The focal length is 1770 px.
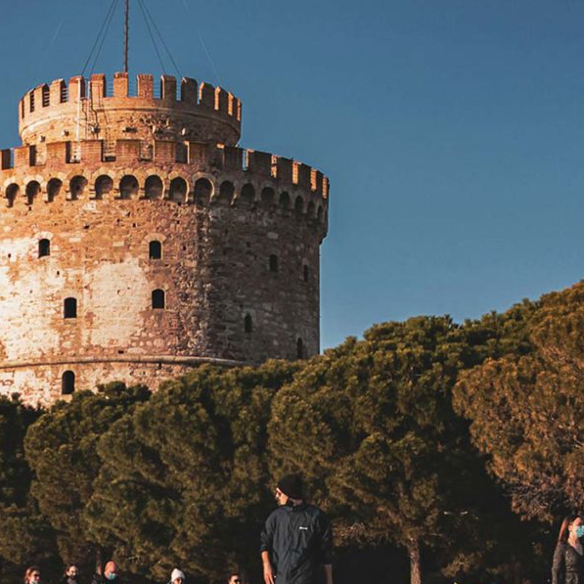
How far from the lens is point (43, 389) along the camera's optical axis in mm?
56463

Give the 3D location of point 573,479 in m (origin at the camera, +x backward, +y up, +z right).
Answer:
(-32.93, -3.48, 5.22)

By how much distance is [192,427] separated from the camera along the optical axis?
1616 inches

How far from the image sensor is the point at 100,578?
1970 cm

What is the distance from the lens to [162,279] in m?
56.9

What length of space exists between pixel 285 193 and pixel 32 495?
18.1 metres

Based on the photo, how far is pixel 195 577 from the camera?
1627 inches

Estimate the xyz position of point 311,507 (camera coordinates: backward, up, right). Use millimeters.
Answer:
(-13335, -1623, 147)

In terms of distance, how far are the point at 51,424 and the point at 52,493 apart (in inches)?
100.0

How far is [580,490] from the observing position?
108 ft

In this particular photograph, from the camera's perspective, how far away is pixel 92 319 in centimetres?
5647

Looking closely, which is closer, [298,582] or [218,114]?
[298,582]

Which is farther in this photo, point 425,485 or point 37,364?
point 37,364

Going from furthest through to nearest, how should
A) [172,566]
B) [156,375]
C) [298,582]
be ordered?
[156,375], [172,566], [298,582]

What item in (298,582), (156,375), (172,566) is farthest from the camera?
(156,375)

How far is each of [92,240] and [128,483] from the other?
1690 centimetres

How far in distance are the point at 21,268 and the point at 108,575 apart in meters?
39.2

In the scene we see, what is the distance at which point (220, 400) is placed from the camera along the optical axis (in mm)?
41756

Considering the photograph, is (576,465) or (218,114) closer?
(576,465)

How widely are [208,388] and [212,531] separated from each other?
448cm

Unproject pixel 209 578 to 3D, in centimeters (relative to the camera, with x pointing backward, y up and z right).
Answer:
(-3971, -645, -185)

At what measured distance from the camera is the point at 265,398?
41.2 m

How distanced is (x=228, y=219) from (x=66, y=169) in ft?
18.2
